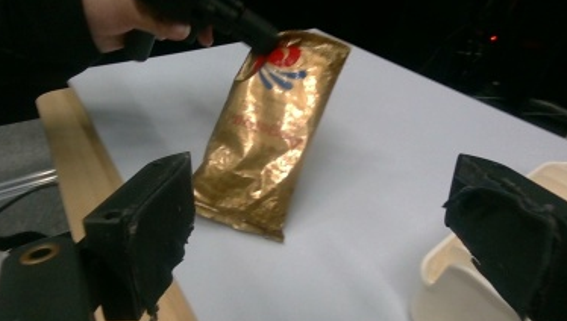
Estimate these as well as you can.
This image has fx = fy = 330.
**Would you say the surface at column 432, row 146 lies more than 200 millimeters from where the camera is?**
yes

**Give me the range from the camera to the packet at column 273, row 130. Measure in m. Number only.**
0.295

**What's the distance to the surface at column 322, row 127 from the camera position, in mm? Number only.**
424

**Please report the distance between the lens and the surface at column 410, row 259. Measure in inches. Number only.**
10.7

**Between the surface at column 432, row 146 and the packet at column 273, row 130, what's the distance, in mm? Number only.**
222

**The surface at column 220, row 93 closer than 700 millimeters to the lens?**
yes

